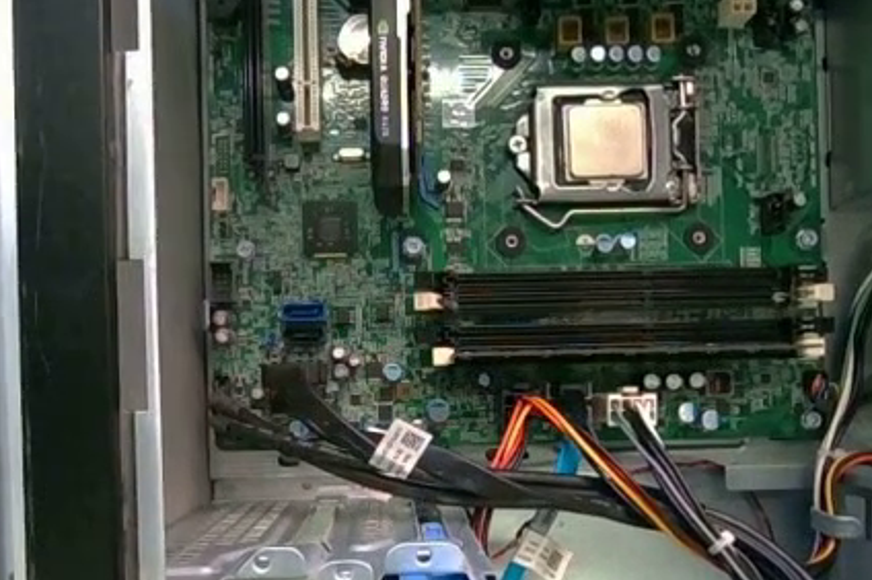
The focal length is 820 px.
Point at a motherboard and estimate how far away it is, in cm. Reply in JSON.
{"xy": [513, 116], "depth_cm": 32.4}
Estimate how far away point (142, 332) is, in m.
0.17
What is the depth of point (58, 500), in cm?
16.5
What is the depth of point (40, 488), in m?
0.17
